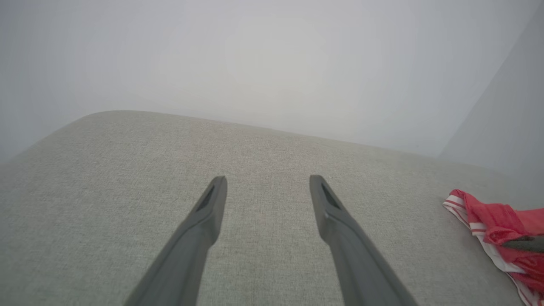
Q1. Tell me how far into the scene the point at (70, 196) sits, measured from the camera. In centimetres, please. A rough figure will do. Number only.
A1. 22

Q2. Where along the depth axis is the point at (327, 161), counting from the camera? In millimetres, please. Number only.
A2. 343

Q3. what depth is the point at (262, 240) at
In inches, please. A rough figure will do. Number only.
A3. 8

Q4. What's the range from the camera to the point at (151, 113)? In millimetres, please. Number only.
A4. 428

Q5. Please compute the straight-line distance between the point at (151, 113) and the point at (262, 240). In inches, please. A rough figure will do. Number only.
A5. 14

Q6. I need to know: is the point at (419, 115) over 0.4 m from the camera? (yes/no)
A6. Yes

